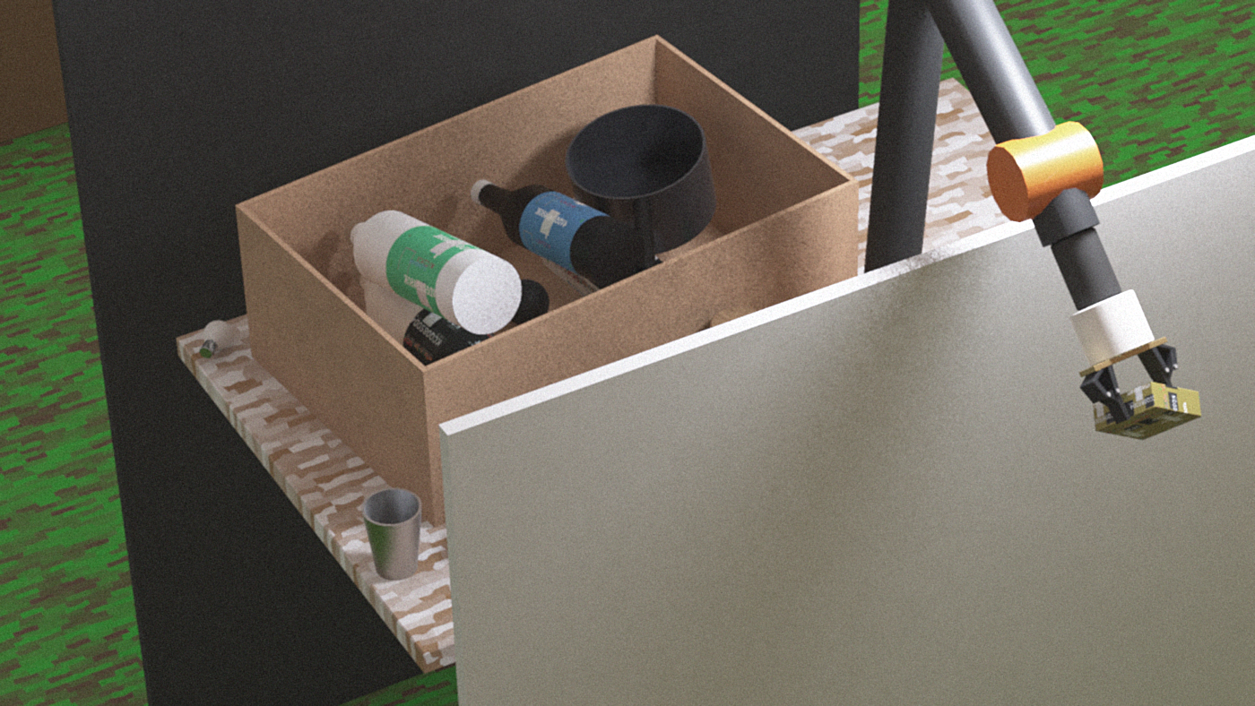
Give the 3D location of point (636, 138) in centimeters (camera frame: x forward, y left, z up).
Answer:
(465.8, -1.0, 26.0)

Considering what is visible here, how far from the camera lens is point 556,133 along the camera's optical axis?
15.338 feet

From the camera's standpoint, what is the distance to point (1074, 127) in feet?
12.83

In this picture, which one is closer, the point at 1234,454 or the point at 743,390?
the point at 743,390

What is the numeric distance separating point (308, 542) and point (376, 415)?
939mm

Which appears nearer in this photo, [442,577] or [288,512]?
[442,577]

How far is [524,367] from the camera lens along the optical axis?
167.79 inches

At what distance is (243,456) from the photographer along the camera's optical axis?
200.41 inches

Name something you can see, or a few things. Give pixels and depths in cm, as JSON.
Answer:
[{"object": "cup", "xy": [393, 531], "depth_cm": 417.9}, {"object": "box", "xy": [1150, 411], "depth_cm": 386.1}]

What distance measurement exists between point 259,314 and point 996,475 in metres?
0.90

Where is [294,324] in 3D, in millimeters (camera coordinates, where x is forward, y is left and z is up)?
(4422, 384, 33)

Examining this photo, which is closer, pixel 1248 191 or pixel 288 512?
pixel 1248 191

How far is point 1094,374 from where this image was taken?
152.14 inches

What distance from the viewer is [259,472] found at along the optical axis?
201.55 inches

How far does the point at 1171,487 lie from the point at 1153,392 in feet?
1.88

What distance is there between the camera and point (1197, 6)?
22.441 ft

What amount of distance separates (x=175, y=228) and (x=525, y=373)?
0.75 m

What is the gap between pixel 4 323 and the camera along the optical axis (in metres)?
6.17
